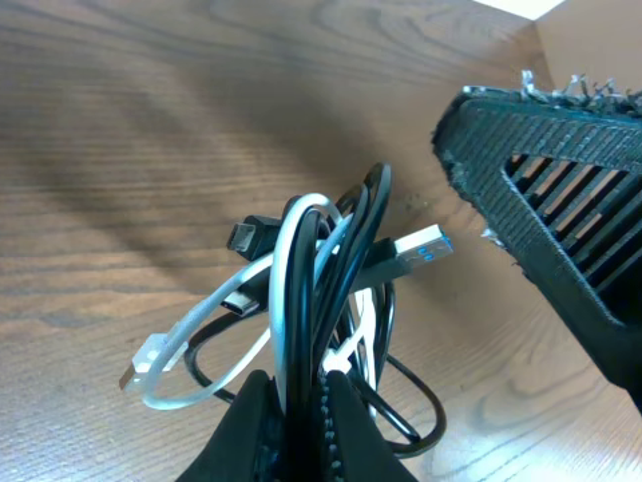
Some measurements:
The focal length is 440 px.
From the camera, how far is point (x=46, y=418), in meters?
0.243 meters

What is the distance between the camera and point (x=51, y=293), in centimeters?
25.8 centimeters

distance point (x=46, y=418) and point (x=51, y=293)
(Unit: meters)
0.073 meters

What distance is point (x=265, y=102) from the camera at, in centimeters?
39.3 centimeters

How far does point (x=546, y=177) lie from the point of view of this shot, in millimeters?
101 millimeters

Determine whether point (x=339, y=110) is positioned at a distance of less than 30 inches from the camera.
Yes

